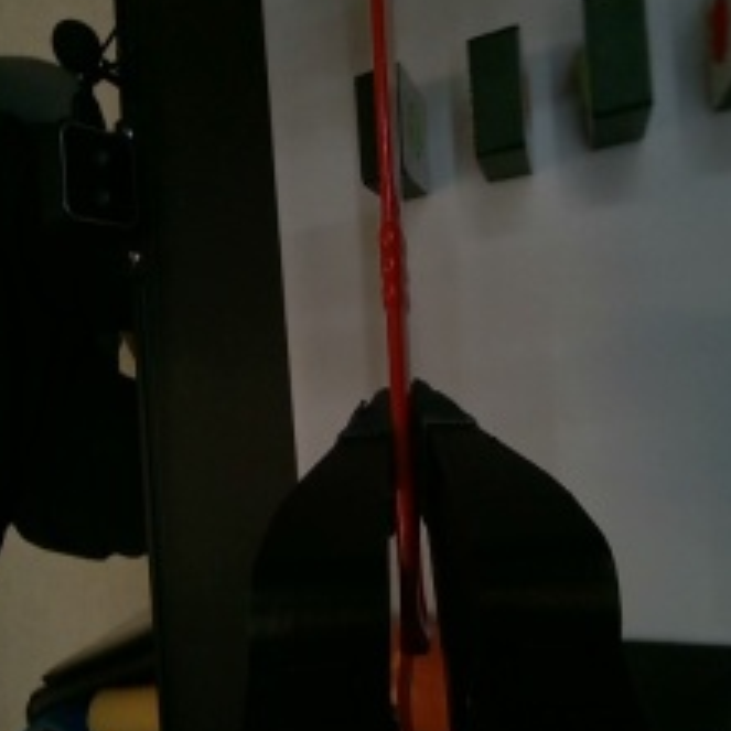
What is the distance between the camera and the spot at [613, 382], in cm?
Around 22.5 cm.
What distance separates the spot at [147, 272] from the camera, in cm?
Depth: 33.1 cm.
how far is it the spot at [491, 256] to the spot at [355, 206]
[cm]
Looks like 7.5 cm.
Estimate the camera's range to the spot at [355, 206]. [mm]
Approximately 273 mm.
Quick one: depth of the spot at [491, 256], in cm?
Estimated at 24.5 cm.
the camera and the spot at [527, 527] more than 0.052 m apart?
yes
